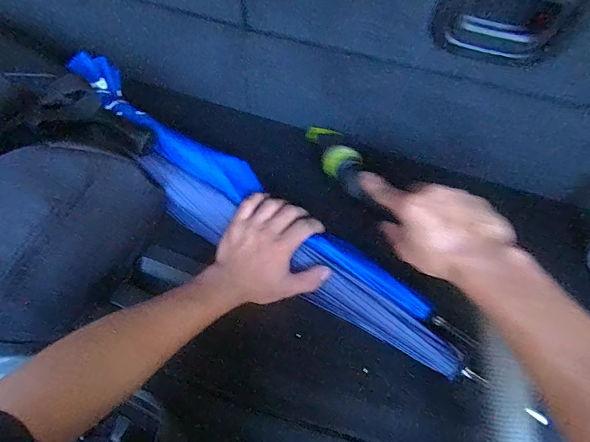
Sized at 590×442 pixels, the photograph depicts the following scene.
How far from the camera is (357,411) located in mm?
414

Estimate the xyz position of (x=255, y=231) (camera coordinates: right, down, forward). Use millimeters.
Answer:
(-46, 13, 425)

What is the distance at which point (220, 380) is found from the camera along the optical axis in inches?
16.62

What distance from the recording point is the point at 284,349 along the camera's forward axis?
0.446 meters

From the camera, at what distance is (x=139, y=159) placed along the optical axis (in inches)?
17.72

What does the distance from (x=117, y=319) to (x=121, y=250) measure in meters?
0.136

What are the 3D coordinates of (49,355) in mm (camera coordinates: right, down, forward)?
(-198, 109, 283)

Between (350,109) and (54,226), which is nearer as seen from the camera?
(54,226)

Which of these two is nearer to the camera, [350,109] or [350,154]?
[350,154]

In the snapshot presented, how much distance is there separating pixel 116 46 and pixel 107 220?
31.6cm

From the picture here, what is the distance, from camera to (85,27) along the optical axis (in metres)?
0.530

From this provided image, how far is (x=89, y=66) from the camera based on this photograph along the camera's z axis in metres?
0.541

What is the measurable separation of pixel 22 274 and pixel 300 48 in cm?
46.1

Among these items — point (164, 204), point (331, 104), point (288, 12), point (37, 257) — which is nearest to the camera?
point (37, 257)

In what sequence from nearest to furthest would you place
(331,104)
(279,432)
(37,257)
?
(37,257)
(279,432)
(331,104)

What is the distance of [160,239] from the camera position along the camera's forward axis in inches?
18.78

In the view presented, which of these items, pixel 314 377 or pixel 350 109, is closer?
pixel 314 377

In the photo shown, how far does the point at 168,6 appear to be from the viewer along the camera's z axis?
1.689ft

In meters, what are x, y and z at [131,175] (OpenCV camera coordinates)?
(-0.187, -0.052, 0.407)

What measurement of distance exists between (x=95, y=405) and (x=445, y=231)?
1.116 feet

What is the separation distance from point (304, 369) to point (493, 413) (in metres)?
0.190

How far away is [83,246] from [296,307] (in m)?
0.261

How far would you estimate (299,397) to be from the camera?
0.424 m
